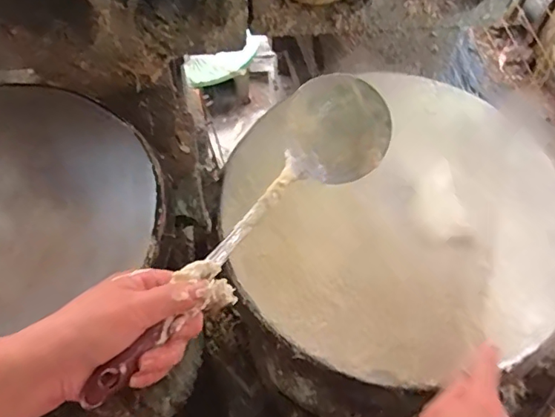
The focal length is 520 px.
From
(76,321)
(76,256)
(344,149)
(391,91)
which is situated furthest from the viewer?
(391,91)

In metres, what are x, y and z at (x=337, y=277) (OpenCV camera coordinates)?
(0.060, 0.069, 0.521)

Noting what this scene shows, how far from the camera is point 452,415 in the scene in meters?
0.39

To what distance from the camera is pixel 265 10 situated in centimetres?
73.3

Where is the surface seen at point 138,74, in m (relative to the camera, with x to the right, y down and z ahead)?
(-0.195, -0.188, 0.730)

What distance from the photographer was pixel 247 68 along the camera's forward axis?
1.71 m

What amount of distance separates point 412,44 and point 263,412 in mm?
880

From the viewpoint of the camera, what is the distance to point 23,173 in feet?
1.87

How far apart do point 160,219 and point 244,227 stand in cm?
16.7

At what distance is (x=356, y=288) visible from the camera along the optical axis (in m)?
0.52

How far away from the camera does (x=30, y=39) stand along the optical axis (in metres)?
0.70

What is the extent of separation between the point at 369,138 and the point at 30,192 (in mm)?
360

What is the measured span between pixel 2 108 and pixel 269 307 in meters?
0.40

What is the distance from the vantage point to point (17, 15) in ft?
2.14

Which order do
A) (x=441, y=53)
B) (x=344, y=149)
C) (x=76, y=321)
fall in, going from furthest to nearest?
(x=441, y=53) > (x=344, y=149) > (x=76, y=321)

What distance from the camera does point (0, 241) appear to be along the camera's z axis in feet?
1.75

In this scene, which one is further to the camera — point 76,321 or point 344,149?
point 344,149

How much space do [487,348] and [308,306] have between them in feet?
0.54

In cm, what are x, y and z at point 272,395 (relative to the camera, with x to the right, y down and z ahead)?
(-1.1, 44.3, 123.6)

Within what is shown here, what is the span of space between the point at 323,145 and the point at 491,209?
7.20 inches

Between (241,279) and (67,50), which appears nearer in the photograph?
(241,279)

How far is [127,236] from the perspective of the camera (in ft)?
1.75

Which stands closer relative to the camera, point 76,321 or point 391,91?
point 76,321
